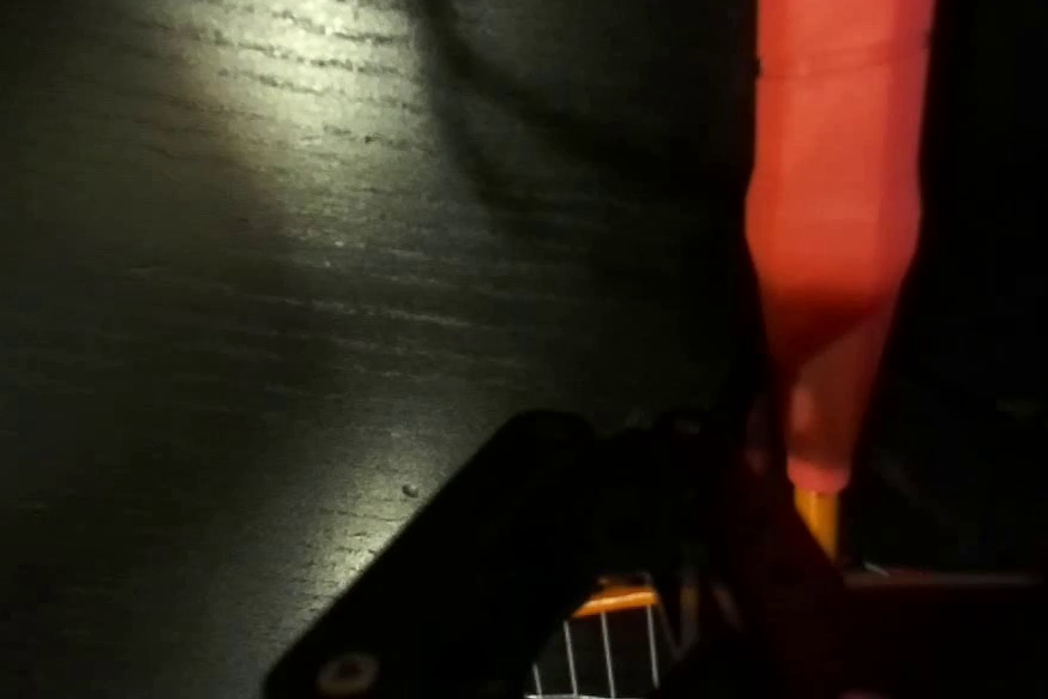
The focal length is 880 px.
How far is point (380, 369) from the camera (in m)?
0.196
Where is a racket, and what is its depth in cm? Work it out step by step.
Location: (841, 125)
Edges: (753, 161), (919, 169)
Size in pixels = √((919 - 753)² + (169 - 161)²) = 166 px
Physical size ≈ 2.7 cm
Distance = focal length · physical size / size in pixels = 880 · 2.7 / 166 = 14.3 cm
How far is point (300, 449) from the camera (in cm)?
20.5
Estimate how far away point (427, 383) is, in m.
0.197
